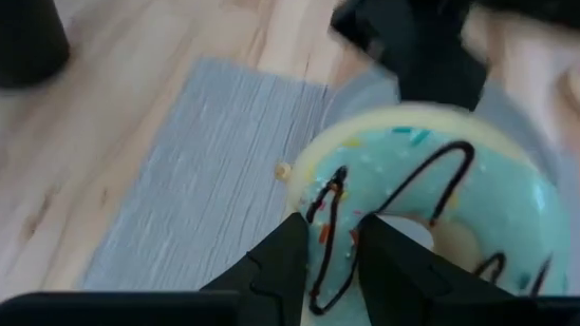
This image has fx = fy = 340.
In the depth comparison of pixel [0, 44] and pixel [568, 307], the closer one is pixel [568, 307].
The depth of pixel [456, 154] is 0.09 metres.
Pixel [187, 69] sits 0.32 metres from the camera.
When pixel [367, 196] and pixel [264, 51] are compared by camera distance, the farther is pixel [264, 51].
The vector from pixel [367, 196] to pixel [264, 51] has a length of 0.28 metres.
